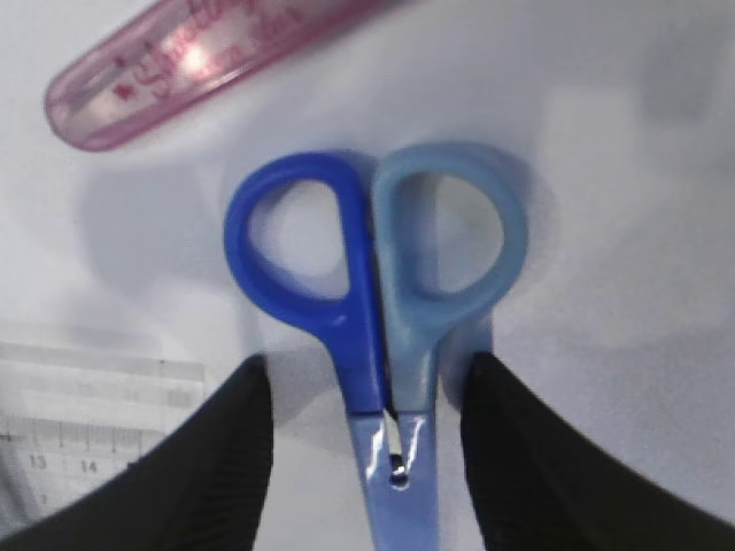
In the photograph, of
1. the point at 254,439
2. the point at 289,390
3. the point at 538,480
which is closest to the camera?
the point at 538,480

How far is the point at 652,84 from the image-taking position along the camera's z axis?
91mm

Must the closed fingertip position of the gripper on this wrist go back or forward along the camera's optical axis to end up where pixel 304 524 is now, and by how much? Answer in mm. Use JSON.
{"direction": "forward", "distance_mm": 20}

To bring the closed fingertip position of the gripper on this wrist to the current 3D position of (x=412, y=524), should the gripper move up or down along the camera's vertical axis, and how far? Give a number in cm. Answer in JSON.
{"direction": "down", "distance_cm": 3.8}

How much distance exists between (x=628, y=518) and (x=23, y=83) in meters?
0.108

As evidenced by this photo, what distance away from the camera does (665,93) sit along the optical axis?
3.61 inches

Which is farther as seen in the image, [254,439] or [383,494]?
[383,494]

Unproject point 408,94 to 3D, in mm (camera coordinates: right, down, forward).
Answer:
(6, -26, 93)

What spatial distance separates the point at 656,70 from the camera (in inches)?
3.55

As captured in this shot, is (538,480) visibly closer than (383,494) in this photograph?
Yes

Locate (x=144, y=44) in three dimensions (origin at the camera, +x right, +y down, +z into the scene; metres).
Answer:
(-0.034, -0.032, 0.086)

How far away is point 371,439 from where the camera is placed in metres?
0.120

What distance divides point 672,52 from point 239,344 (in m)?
0.094

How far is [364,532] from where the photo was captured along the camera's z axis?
0.142 meters

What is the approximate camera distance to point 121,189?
10.2 cm

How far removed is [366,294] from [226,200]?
0.101ft

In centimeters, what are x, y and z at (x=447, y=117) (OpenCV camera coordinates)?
(1.3, -2.3, 9.4)

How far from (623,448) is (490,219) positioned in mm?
65

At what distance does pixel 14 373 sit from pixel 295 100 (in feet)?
0.283

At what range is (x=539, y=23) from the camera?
0.087 metres

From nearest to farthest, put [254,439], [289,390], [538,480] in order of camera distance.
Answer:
[538,480] → [254,439] → [289,390]

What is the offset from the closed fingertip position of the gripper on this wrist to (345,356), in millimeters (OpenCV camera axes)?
(-4, -5, -10)

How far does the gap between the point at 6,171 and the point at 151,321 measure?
3.8 centimetres

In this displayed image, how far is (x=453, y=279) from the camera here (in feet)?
0.354

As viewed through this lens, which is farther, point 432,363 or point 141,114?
point 432,363

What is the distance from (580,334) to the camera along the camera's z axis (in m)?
0.113

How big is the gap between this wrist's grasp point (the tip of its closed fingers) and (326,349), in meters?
0.010
